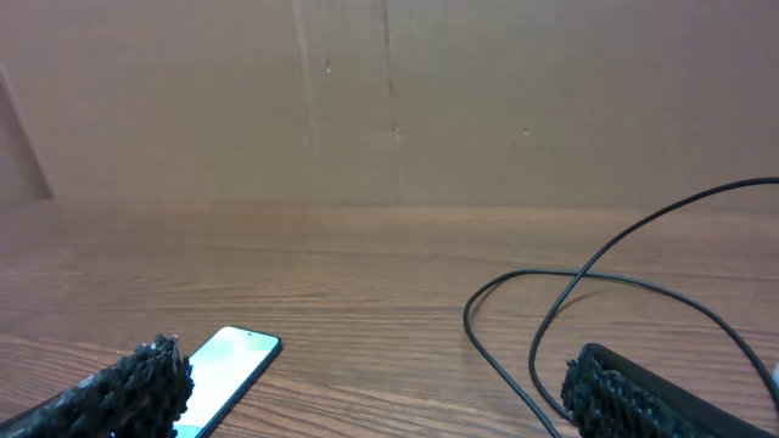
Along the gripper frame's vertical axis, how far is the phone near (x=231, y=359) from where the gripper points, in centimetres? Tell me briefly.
It's 19.3cm down.
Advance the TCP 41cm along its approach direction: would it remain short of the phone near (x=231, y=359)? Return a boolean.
false
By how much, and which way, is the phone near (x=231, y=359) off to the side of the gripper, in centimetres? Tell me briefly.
That's 14.1cm left.
